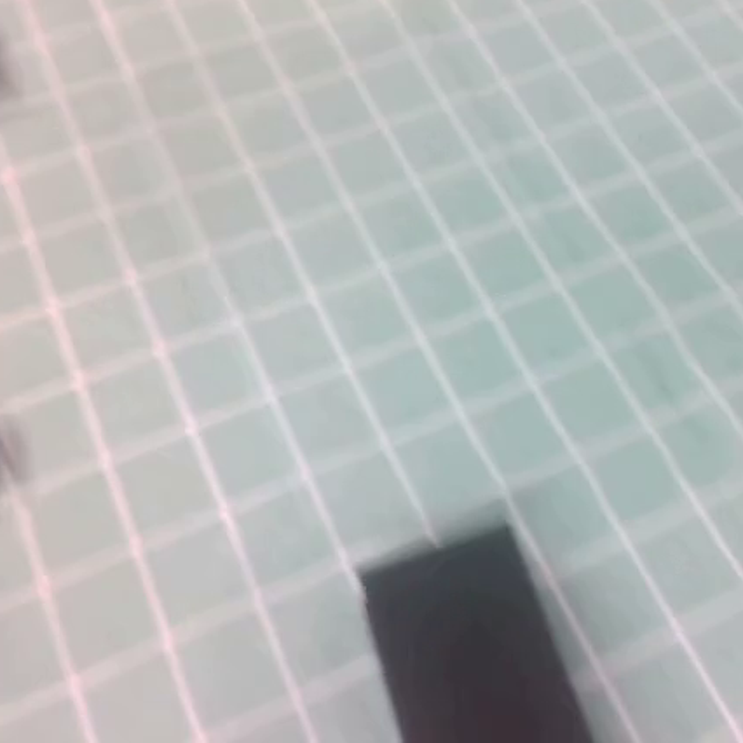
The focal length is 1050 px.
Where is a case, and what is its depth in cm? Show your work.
Position in the image: (471, 649)
Opposite edges: (385, 685), (552, 630)
Apparent size = sqrt((552 - 385)^2 + (685 - 630)^2) = 176 px
Physical size ≈ 7.1 cm
Depth = focal length * physical size / apparent size = 1050 * 7.1 / 176 = 42.4 cm
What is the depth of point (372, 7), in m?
0.686
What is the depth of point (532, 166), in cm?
62.2
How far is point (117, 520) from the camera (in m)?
0.500
